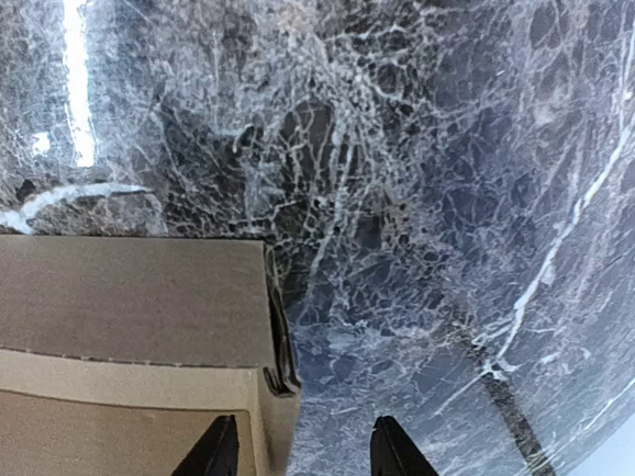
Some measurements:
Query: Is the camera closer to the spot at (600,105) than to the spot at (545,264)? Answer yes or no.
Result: yes
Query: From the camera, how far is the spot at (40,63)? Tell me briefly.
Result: The depth is 0.071 m.
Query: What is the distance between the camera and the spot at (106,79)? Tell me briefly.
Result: About 0.078 m.
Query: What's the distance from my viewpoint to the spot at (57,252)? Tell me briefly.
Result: Maybe 0.089 m.
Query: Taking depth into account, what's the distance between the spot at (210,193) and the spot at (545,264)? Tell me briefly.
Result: Somewhere around 0.135 m.
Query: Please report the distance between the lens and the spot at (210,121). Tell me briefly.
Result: 0.090 m, roughly.
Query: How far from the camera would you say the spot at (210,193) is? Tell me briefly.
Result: Depth: 0.100 m.
